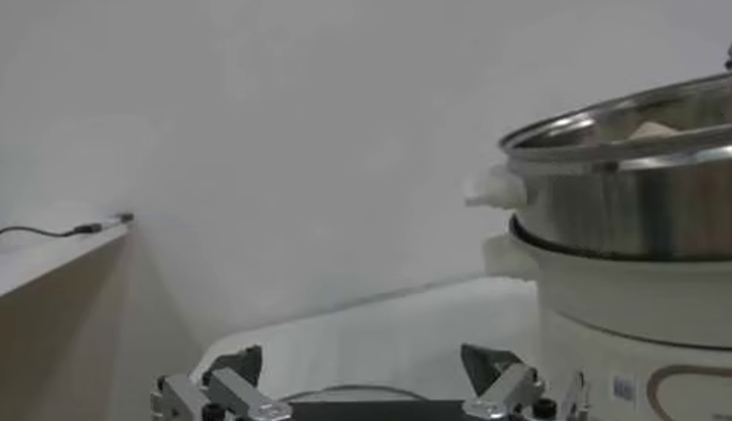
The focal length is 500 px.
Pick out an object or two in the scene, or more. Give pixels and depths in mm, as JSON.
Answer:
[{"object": "steamer", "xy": [667, 196], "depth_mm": 281}]

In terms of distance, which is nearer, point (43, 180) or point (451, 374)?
point (451, 374)

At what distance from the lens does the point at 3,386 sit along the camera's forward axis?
2.572 feet

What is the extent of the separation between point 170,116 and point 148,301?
0.945 feet

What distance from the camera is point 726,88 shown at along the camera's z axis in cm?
48.4

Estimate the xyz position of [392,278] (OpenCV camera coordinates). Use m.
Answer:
(0.039, 0.103, 0.748)

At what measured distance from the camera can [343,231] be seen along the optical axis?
2.407 ft

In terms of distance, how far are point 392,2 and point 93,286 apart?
24.02 inches

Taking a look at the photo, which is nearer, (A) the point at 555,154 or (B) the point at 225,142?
(A) the point at 555,154

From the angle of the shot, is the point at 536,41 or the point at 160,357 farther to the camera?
the point at 160,357

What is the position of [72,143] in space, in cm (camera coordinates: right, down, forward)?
(-43.1, -9.8, 71.0)

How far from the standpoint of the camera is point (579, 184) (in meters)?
0.32

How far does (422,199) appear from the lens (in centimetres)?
72.4

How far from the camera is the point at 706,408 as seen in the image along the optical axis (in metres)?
0.30

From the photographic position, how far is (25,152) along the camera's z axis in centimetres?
71.3

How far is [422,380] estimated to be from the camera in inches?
19.78

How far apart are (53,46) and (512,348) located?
0.72m

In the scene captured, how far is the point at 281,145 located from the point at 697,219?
53.6cm
